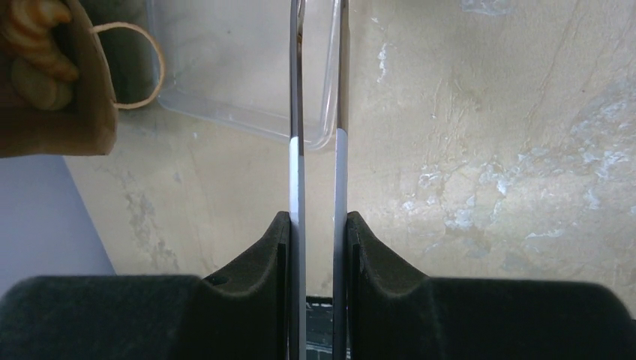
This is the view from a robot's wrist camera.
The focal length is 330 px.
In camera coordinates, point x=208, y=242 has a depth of 47.1 centimeters.
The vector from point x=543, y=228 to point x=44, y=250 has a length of 81.0 centimeters.
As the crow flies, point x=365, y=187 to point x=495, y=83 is 13.7 centimeters.
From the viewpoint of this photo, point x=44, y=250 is 62.1 centimeters away.
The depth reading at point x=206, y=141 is 40.3 centimeters.
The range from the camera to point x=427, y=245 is 29.7 centimeters.
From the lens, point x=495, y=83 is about 22.9 centimeters away.
